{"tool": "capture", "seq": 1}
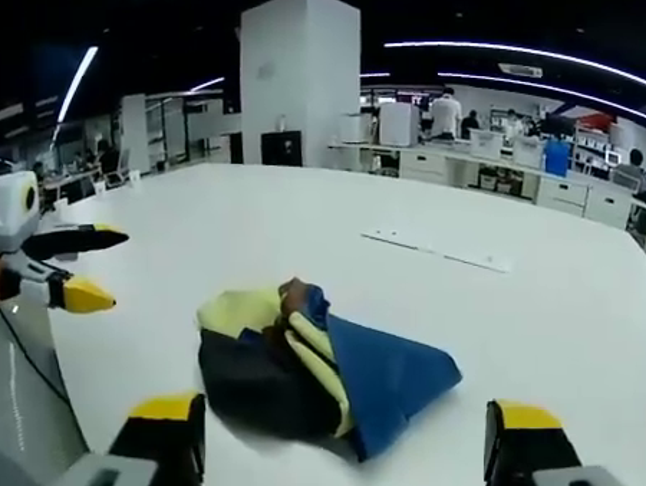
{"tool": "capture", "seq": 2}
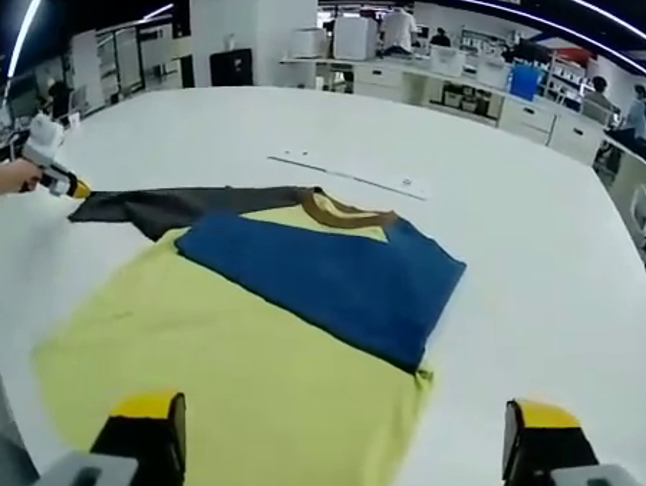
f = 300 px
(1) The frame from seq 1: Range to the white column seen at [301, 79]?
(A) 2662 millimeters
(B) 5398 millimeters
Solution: (A) 2662 millimeters
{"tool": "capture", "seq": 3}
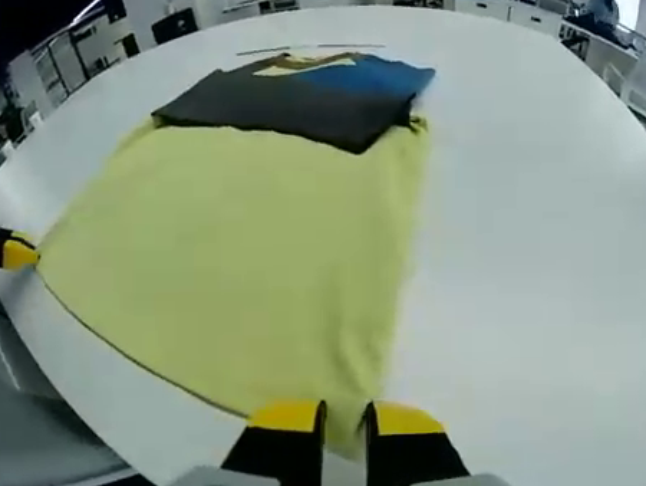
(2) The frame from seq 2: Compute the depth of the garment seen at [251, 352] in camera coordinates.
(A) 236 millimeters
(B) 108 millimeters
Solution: (A) 236 millimeters
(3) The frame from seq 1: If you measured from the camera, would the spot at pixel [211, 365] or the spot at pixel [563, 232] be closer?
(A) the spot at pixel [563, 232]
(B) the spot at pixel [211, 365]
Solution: (B) the spot at pixel [211, 365]
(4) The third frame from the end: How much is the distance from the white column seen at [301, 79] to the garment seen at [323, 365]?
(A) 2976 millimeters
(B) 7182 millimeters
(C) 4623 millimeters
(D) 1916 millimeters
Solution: (A) 2976 millimeters
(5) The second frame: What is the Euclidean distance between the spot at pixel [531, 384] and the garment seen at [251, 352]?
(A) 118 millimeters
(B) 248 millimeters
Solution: (B) 248 millimeters
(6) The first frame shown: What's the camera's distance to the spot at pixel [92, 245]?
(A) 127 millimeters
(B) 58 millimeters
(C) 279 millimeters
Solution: (C) 279 millimeters
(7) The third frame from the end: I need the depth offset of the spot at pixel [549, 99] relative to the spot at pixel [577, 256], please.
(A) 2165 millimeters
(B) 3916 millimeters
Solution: (B) 3916 millimeters
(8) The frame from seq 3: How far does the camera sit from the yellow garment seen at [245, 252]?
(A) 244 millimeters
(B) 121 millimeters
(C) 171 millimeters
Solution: (C) 171 millimeters
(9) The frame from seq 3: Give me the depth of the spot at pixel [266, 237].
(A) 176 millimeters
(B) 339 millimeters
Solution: (A) 176 millimeters
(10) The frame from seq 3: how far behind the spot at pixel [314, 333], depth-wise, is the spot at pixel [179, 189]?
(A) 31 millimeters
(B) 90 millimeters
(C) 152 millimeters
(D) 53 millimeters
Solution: (B) 90 millimeters
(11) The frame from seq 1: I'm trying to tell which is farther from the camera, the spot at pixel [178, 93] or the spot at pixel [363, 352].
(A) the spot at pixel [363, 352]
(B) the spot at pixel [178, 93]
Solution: (B) the spot at pixel [178, 93]
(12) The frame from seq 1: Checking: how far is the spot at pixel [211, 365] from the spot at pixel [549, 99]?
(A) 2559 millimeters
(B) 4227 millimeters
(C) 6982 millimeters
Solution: (C) 6982 millimeters
